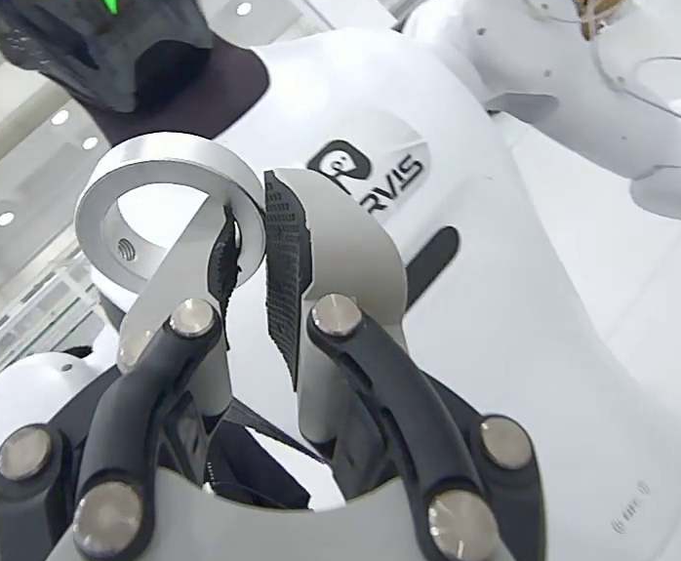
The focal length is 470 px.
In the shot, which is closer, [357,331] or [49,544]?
[49,544]

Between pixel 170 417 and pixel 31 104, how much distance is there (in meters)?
5.30

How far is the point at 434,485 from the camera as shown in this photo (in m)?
0.07

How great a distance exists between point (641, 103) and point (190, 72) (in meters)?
0.41

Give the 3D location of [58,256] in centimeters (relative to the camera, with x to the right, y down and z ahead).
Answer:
(-378.9, -29.8, 585.7)

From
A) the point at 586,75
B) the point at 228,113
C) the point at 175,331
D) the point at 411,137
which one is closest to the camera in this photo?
the point at 175,331

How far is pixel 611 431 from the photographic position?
0.35m

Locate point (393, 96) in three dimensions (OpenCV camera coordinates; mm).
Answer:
(30, -113, 277)

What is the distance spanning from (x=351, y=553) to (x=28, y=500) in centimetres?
4.5

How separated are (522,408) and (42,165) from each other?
6160 mm

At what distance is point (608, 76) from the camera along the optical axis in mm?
411

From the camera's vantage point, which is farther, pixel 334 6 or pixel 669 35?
pixel 334 6

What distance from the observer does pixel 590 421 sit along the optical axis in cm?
34.4

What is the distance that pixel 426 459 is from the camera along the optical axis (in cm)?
7.2

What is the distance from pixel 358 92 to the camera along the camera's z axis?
279mm

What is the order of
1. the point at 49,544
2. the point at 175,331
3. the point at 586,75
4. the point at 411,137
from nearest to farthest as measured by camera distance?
1. the point at 49,544
2. the point at 175,331
3. the point at 411,137
4. the point at 586,75

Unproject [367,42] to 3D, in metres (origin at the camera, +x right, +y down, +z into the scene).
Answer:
(0.017, -0.168, 0.311)

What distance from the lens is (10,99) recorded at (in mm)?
3964

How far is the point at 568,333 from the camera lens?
0.34 m

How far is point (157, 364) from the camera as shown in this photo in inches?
3.17

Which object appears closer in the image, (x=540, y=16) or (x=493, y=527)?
(x=493, y=527)

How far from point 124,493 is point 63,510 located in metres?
0.01

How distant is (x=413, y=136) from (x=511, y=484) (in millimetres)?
221
